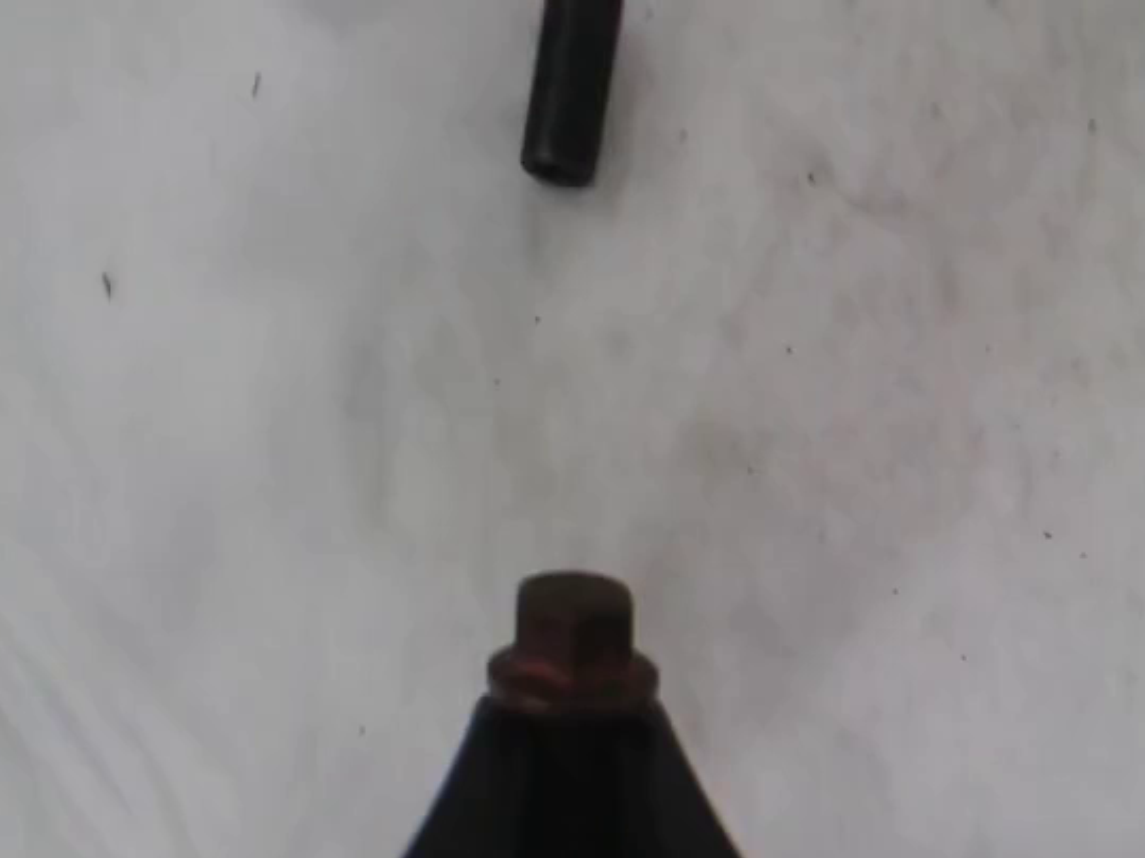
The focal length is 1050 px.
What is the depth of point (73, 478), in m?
0.212
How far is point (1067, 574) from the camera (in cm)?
22.8
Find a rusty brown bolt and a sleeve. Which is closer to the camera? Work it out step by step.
Rusty brown bolt: pixel (578, 629), depth ≈ 9.9 cm
Sleeve: pixel (574, 96), depth ≈ 20.6 cm
Compare the depths: 9.9 < 20.6
Closer: rusty brown bolt
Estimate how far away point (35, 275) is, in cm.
20.6
